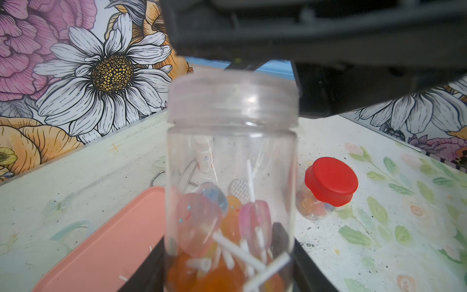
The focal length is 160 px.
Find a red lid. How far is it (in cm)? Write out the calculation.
Position in the image: (331, 180)
Edge pixels: (320, 200), (341, 161)
Span in pixels = √((341 - 320)² + (200 - 161)²) = 44 px
Physical span ≈ 7.1 cm
Depth = focal length · physical span / span in pixels = 160 · 7.1 / 44 = 25.8 cm
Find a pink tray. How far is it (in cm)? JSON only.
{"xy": [111, 254], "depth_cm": 26.2}
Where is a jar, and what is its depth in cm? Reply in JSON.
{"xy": [231, 163], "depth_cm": 5.5}
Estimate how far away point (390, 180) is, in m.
0.37
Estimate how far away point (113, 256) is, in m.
0.26
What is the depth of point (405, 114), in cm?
48.7
